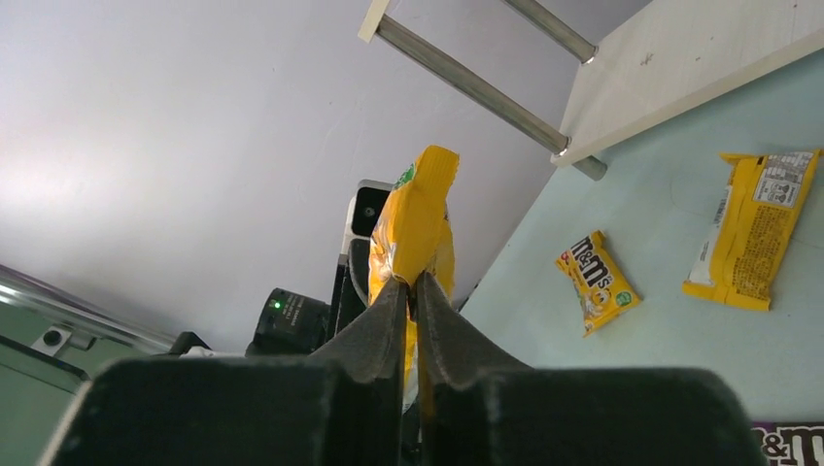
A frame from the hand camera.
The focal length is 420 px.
I need to line up with the yellow packet @ 734,272. How far sideways in m?

Right: 0.239 m.

Please say distance from gripper finger tip until the yellow candy bag @ 410,245. (in m)

0.021 m.

gripper pushed 0.2 m where it points... still short of the yellow packet @ 734,272?

No.

